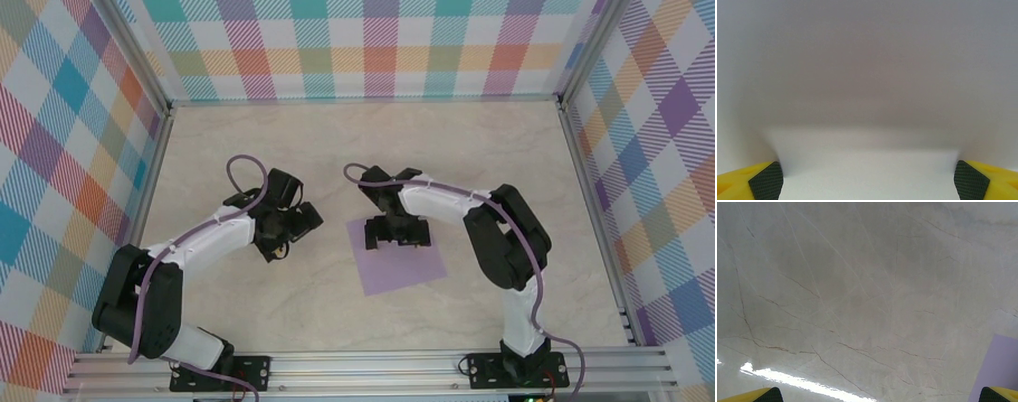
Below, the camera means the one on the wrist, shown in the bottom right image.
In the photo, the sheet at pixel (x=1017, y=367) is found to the right of the gripper.
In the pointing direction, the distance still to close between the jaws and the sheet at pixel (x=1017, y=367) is 8.9 cm.
